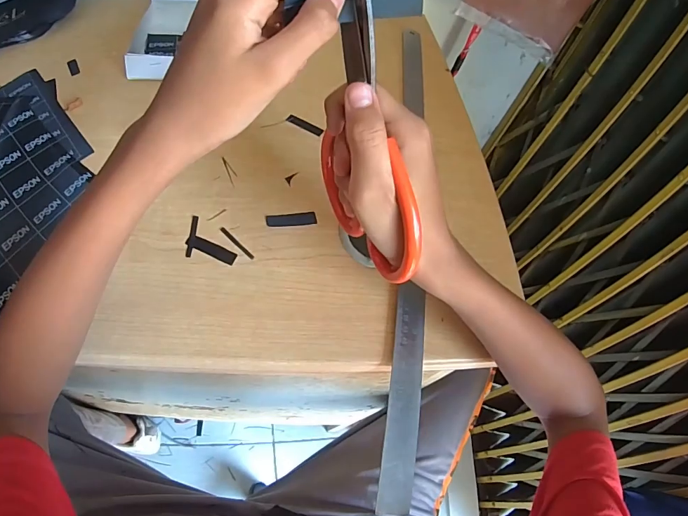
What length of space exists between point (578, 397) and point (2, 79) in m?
0.736

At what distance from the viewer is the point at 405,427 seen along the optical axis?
1.015 ft

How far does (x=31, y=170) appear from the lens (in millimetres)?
340

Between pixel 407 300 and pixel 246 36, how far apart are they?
9.75 inches

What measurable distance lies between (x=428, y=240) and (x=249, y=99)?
0.435 ft

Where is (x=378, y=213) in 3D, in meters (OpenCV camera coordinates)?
(0.019, -0.025, 0.238)

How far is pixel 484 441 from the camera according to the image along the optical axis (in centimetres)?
104.3

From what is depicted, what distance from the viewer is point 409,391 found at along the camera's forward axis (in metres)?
0.324

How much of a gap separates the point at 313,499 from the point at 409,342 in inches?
10.43

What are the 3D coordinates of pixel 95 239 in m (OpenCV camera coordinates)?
(-0.138, -0.011, 0.213)

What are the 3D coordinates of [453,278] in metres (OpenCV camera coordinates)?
(0.072, 0.013, 0.277)

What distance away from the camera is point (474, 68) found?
0.807 metres

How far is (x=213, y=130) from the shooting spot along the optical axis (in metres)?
0.206

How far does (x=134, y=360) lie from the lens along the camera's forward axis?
11.65 inches

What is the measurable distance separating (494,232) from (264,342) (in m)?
0.255

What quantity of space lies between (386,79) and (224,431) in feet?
2.776

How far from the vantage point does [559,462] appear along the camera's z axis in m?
0.288

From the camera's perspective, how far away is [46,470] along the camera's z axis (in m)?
0.204
